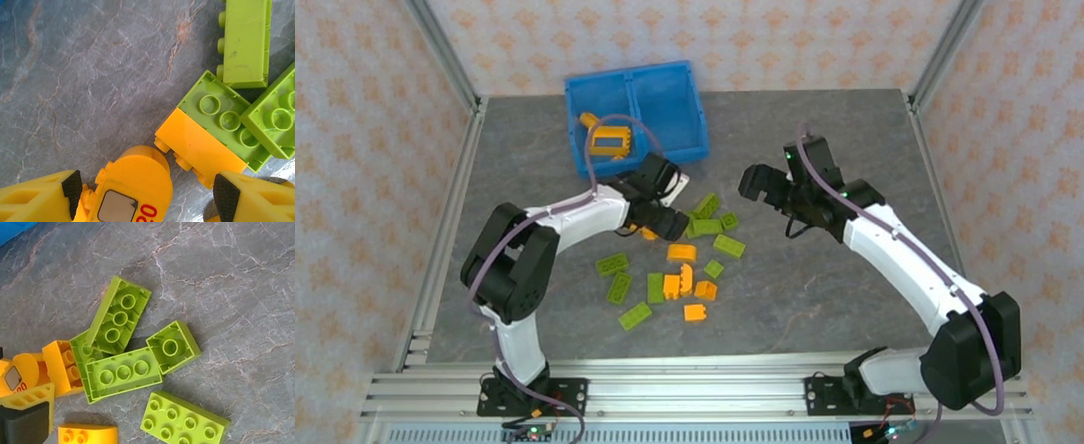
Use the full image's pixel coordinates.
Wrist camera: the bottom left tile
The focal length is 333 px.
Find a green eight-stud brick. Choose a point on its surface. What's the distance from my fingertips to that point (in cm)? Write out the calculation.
Where the fingertips would meet: pixel (159, 427), depth ≈ 9.3 cm
Green eight-stud brick: pixel (184, 428), depth ≈ 25.2 cm
Ahead = object depth − fingertip depth = 25.2 − 9.3 = 15.9 cm
Right of the fingertips ≈ 1.9 cm
Down from the fingertips ≈ 6.0 cm
Total distance = √(ahead² + right² + down²) = √(15.9² + 1.9² + 6.0²) = 17.1 cm
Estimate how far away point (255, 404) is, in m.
0.249
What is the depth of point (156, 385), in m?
0.287
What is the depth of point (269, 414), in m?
0.244
